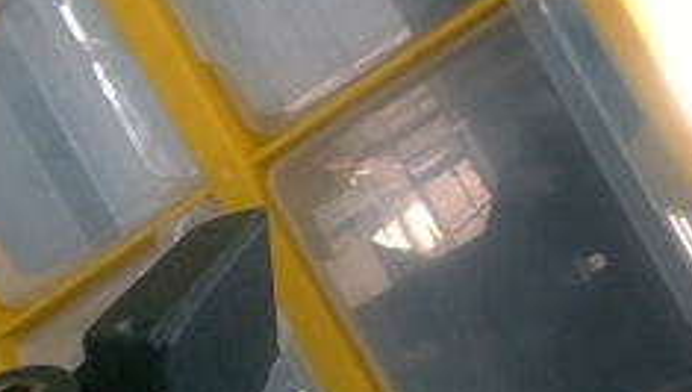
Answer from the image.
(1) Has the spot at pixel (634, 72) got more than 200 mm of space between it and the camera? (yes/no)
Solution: no
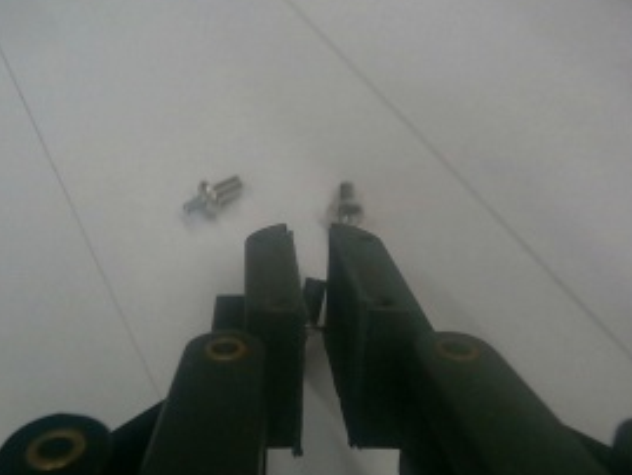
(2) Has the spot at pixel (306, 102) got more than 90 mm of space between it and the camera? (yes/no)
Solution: yes
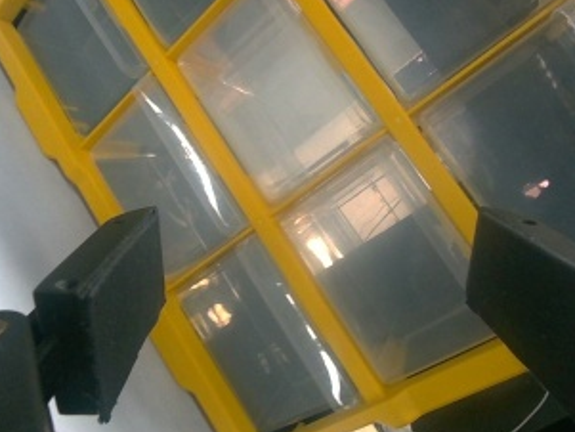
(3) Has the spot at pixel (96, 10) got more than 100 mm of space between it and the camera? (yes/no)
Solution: yes
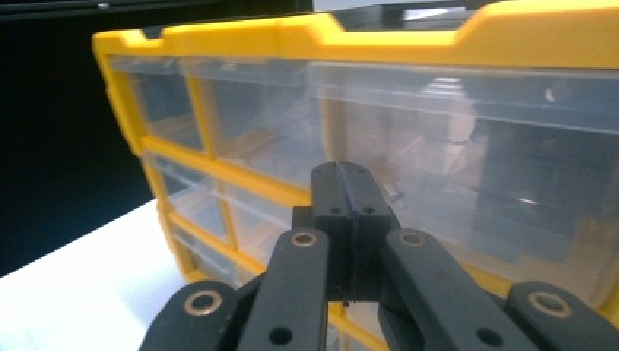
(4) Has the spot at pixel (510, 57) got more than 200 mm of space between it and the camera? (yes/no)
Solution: no
